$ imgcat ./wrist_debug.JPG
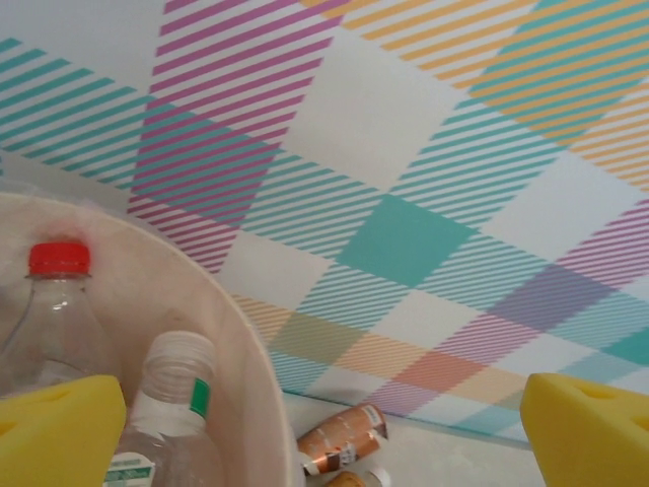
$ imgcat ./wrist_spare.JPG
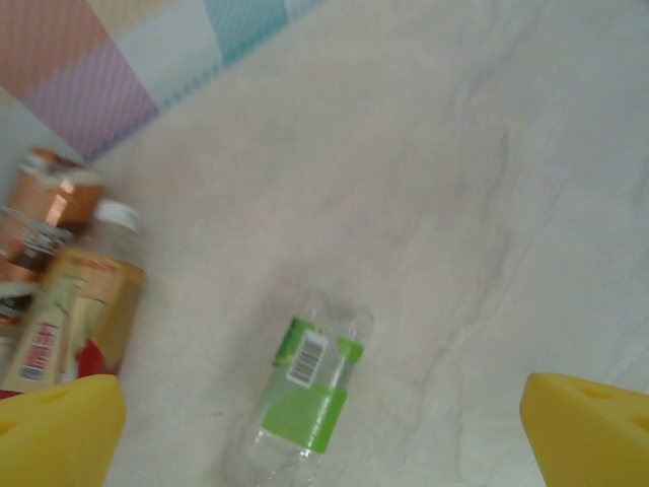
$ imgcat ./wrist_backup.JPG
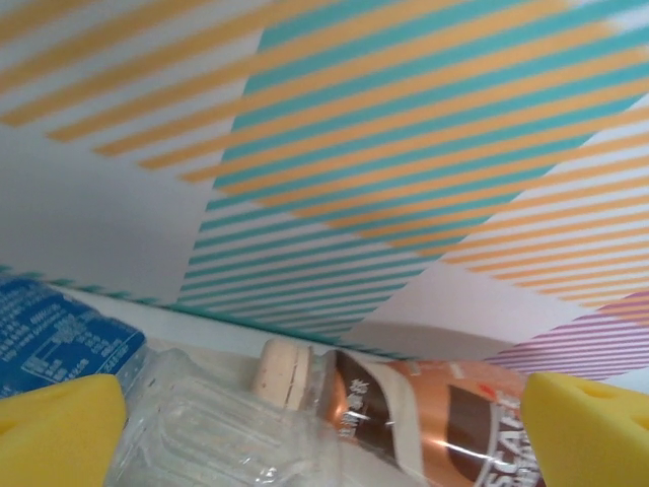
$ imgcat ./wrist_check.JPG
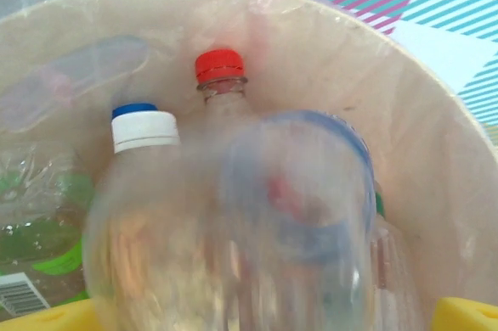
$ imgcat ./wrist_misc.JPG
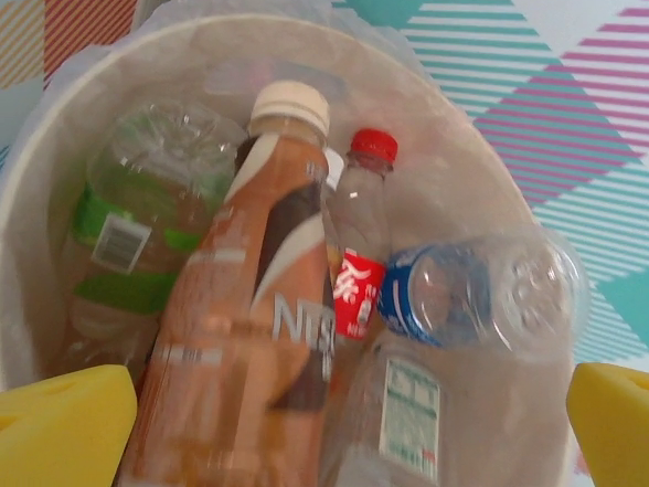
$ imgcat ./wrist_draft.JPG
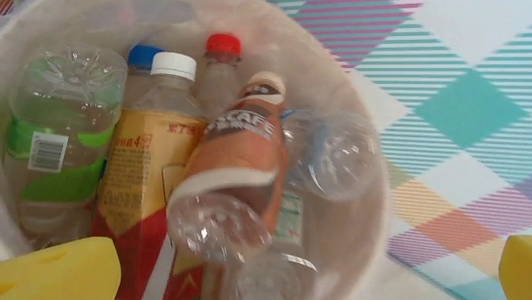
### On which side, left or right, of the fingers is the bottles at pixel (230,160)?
left

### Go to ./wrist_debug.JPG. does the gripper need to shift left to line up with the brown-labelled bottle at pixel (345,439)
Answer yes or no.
no

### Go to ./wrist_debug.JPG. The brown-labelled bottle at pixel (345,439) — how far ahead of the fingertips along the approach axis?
25.1cm

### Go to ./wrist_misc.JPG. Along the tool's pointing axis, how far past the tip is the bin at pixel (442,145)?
19.7cm

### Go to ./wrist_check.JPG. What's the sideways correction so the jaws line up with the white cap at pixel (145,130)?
left: 5.7cm

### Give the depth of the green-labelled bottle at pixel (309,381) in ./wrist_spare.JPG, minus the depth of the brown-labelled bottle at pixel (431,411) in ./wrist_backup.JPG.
10.0cm

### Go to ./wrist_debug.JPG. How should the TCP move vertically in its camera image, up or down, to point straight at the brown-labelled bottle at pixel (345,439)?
down

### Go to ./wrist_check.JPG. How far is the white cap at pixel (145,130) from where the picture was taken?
15.4cm

